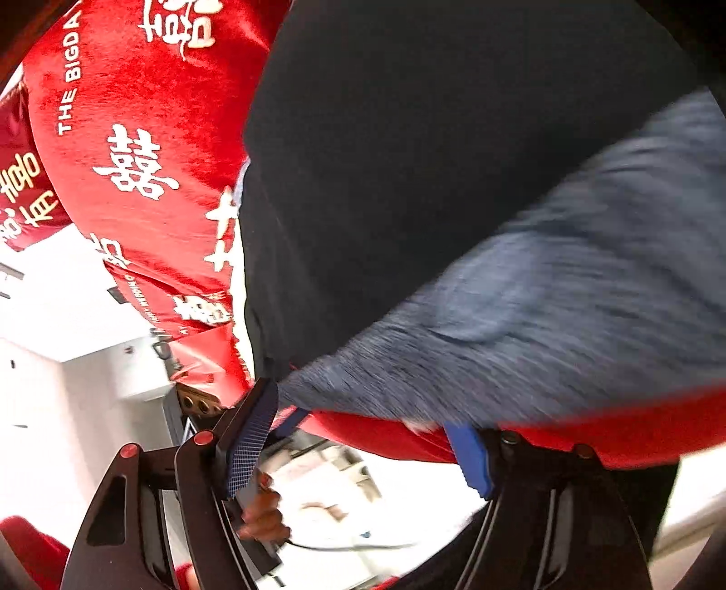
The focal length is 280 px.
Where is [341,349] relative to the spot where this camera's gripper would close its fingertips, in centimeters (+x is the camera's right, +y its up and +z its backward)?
(-1.1, 1.5, -1.7)

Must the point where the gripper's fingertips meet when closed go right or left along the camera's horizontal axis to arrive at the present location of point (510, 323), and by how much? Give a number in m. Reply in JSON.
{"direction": "right", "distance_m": 0.034}

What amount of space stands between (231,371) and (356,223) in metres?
1.33

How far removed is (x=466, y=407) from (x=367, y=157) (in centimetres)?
8.9

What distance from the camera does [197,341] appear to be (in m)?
1.21

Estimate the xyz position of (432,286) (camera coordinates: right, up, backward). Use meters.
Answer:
(0.021, 0.006, -0.078)

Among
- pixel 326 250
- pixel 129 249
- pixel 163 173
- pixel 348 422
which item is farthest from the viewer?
pixel 129 249

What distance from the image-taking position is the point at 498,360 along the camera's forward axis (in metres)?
0.07

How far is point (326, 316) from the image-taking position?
14.9cm

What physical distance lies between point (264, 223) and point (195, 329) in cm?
136.2

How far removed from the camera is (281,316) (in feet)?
0.76

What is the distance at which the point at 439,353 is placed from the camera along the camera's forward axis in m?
0.09

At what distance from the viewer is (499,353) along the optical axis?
0.07 m

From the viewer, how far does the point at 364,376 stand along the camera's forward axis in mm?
140

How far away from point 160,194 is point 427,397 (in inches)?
25.74

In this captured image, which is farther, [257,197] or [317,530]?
[317,530]

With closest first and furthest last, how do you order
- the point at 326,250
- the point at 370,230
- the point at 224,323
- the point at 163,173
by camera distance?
the point at 370,230 < the point at 326,250 < the point at 163,173 < the point at 224,323

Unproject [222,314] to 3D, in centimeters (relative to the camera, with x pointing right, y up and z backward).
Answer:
(-65.9, -3.1, -121.5)

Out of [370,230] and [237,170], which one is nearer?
[370,230]

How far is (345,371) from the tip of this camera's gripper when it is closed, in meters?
0.03

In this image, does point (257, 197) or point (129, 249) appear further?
point (129, 249)

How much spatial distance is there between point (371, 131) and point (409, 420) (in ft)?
0.39

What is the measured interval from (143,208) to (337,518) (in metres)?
1.93

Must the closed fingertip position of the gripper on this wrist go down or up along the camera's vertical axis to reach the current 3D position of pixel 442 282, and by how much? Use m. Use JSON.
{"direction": "up", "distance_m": 0.044}

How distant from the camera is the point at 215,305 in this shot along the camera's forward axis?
1.10m

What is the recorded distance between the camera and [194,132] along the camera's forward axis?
347 millimetres

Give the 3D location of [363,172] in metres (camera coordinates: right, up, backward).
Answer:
(0.001, 0.046, -0.087)
